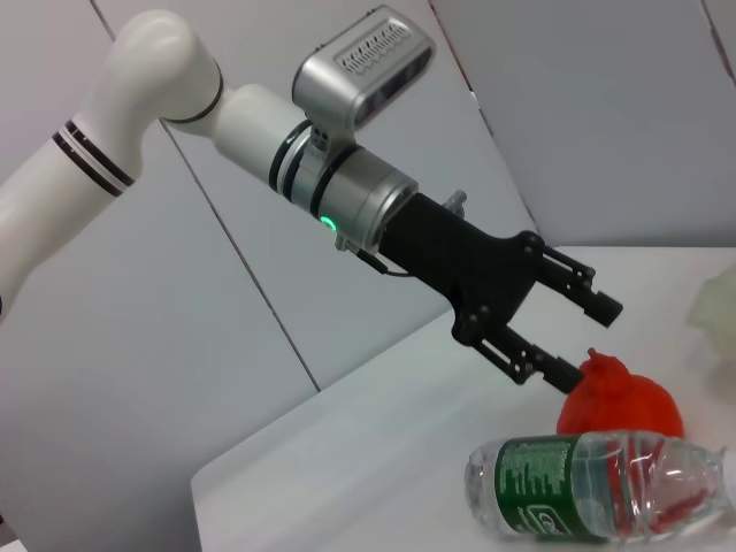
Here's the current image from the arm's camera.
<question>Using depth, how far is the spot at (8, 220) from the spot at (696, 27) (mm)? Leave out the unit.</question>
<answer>597</answer>
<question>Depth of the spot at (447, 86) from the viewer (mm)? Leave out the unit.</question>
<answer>972</answer>
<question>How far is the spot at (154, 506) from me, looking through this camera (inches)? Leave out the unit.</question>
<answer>34.8</answer>
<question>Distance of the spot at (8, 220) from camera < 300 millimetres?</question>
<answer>no</answer>
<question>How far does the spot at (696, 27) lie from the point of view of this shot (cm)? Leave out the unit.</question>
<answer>64.6</answer>
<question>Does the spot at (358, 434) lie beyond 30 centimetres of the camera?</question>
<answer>yes</answer>
